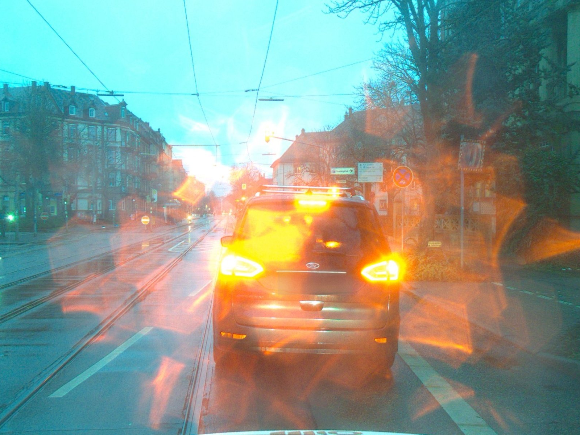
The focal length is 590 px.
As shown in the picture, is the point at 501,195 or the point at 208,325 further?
the point at 501,195

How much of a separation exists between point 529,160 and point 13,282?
13806 mm

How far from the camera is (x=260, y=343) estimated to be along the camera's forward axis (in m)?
5.01

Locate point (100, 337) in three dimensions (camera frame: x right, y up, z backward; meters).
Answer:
(-2.32, -1.40, -7.13)

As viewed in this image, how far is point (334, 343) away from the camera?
5.08 metres

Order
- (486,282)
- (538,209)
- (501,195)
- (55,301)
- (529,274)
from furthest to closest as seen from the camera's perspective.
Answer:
(501,195)
(538,209)
(529,274)
(486,282)
(55,301)

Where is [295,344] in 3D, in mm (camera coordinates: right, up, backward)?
(45, -1045, -5066)

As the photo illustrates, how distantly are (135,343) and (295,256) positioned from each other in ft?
9.37

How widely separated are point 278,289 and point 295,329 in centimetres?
36

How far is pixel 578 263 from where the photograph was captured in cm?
1638

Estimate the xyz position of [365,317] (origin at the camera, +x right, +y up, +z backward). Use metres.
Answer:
(0.66, -0.84, -5.17)

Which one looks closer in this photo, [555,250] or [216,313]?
[216,313]

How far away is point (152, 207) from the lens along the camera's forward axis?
1862 inches

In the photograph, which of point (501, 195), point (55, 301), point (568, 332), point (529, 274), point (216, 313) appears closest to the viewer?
point (216, 313)

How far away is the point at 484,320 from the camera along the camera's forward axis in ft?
29.9

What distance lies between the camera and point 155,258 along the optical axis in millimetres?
46592

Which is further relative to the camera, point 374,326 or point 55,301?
point 55,301

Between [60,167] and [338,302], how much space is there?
200 feet

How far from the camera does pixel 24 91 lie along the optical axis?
178ft

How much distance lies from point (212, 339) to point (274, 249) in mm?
934

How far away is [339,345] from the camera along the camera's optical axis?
5205 mm

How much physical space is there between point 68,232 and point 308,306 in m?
48.4

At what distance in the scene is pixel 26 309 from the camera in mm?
9560
